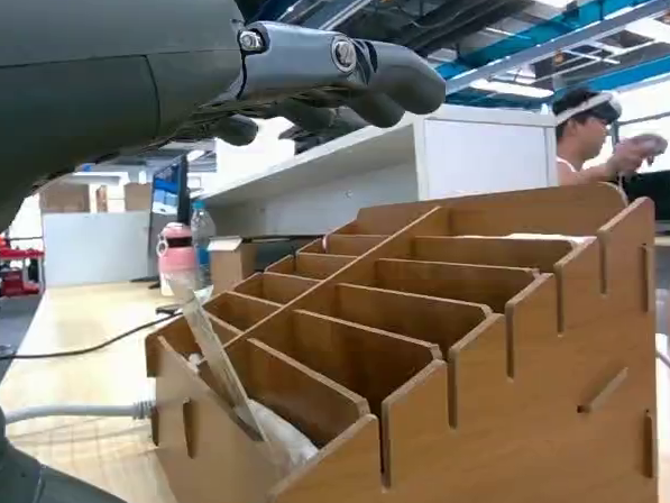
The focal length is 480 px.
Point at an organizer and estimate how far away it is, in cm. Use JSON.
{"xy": [395, 310], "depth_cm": 17.4}
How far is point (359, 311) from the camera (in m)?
0.19
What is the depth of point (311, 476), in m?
0.10
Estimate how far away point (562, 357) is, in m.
0.14
